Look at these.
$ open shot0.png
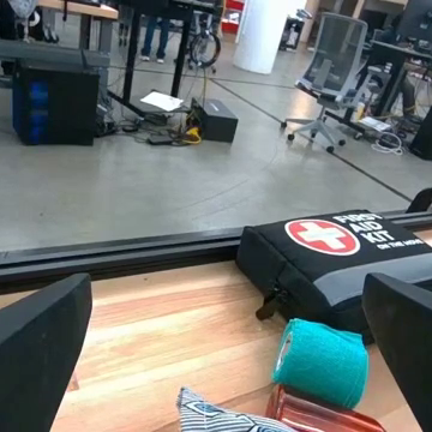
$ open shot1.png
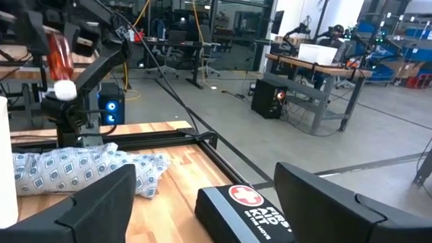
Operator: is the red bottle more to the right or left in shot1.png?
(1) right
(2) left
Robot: 2
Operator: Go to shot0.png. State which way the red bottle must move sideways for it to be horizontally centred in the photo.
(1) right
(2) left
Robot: 2
